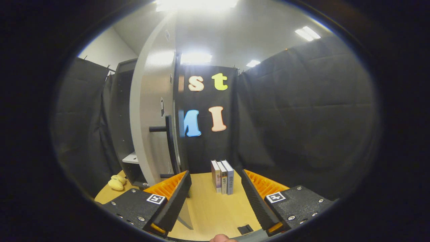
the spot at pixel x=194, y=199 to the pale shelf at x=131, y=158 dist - 18 inches
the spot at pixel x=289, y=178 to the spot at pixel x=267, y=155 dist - 13 inches
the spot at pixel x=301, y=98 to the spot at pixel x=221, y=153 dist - 39 inches
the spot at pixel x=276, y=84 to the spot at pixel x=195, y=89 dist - 33 inches
